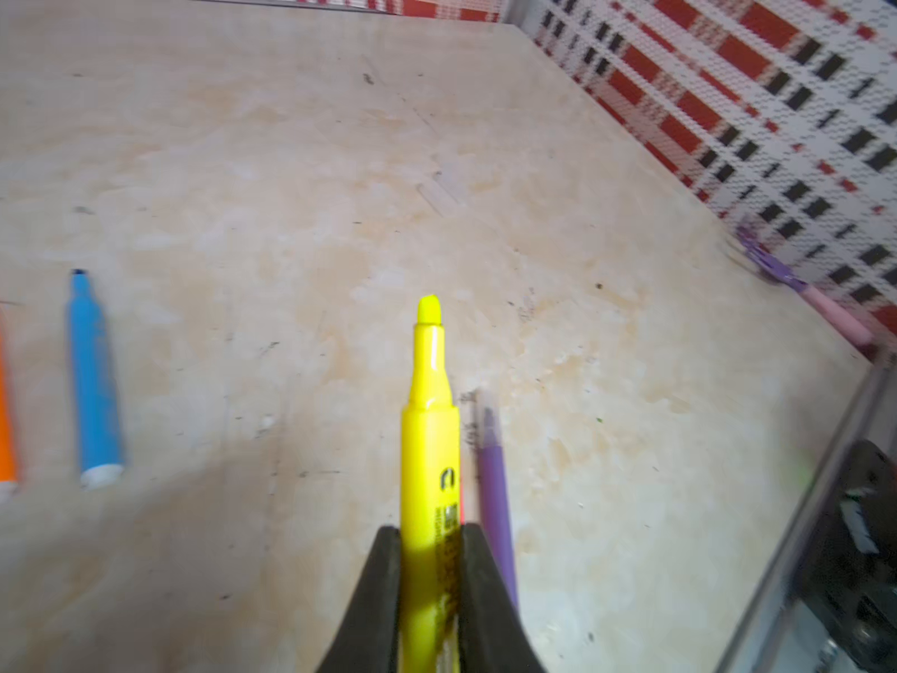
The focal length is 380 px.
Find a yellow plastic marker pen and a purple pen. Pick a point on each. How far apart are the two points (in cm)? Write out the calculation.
Yellow plastic marker pen: pixel (426, 608), depth ≈ 7.1 cm
Purple pen: pixel (490, 452), depth ≈ 23.3 cm
Gap in the image plane ≈ 4.4 cm
Depth gap = 23.3 − 7.1 = 16.2 cm
Total distance = √(gap in the image plane² + depth gap²) = √(4.4² + 16.2²) = 16.8 cm
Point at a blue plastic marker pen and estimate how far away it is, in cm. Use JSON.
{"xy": [90, 354], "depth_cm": 19.4}
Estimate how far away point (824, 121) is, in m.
0.45
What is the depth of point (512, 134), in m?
0.47
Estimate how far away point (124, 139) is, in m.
0.29
